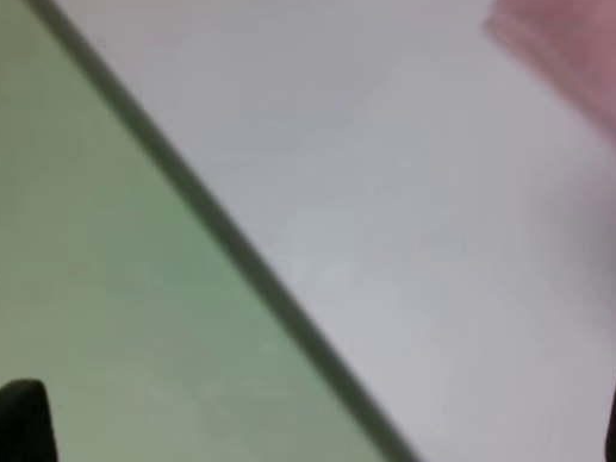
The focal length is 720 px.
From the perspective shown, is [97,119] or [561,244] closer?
[561,244]

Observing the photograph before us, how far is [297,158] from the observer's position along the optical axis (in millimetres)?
331

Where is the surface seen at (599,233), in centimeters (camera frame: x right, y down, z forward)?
(10.8, 0.1, 27.2)

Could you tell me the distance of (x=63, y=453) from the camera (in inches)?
15.63

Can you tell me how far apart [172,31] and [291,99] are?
7.9 centimetres

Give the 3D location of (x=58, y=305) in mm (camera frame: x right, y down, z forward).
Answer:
(-136, 41, 396)

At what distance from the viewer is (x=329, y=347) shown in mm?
325

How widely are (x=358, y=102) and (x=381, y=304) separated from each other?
3.46 inches

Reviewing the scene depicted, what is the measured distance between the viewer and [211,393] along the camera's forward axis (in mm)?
351

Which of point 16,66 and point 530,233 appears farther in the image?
point 16,66

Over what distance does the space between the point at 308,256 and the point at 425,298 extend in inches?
2.28

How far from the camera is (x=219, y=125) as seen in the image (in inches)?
13.79

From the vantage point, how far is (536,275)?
0.283 metres

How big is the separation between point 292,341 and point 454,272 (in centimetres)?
8.3

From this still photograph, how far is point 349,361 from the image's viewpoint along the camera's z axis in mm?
320

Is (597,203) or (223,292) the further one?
(223,292)

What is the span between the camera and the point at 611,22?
0.258 metres

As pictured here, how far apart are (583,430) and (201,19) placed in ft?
0.817

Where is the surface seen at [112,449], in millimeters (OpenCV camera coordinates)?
(-102, 115, 379)

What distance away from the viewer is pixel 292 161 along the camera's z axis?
1.088 ft

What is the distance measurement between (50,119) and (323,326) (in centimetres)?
19.7
